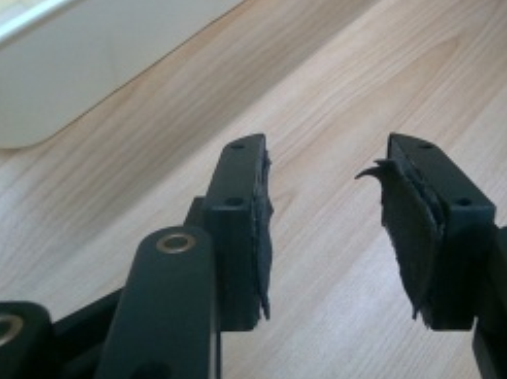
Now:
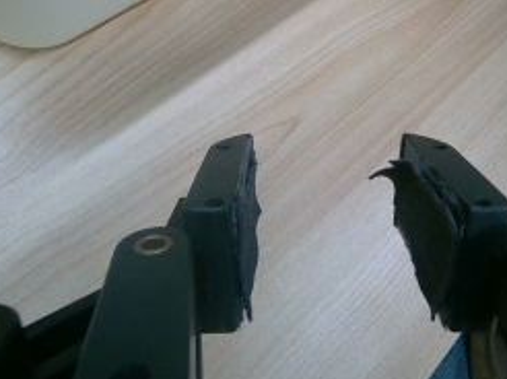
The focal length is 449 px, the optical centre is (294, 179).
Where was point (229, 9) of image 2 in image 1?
[217, 80]
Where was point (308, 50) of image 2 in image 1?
[301, 116]
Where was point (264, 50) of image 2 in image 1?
[256, 121]
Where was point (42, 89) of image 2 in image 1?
[28, 188]
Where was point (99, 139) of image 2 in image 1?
[89, 235]
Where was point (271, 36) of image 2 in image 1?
[261, 104]
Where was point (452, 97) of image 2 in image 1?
[454, 151]
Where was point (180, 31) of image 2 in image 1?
[167, 110]
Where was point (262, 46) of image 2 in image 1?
[253, 116]
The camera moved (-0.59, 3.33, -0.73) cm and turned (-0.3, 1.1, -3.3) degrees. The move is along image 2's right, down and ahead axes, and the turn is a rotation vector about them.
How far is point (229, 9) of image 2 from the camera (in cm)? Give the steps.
Match in image 1: (217, 80)
Lens distortion: small
With the camera's turn undone = (217, 80) rotated by (0.3, -1.1, 3.3) degrees = (214, 73)
Disparity in y = 73 - 9 = 64 px
Pixels from centre = 73 - 179 = -106 px
Depth = (focal length × move down - pixels from centre × move ahead) / disparity = (449 × 3.33 - (-106) × (-0.73)) / 64 = (1495.17 - 77.38) / 64 = 1417.79 / 64 = 22.2 cm
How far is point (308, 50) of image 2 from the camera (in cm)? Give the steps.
Match in image 1: (301, 116)
Lens distortion: small
With the camera's turn undone = (301, 116) rotated by (0.3, -1.1, 3.3) degrees = (296, 114)
Disparity in y = 114 - 50 = 64 px
Pixels from centre = 114 - 179 = -65 px
Depth = (focal length × move down - pixels from centre × move ahead) / disparity = (449 × 3.33 - (-65) × (-0.73)) / 64 = (1495.17 - 47.45) / 64 = 1447.72 / 64 = 22.6 cm
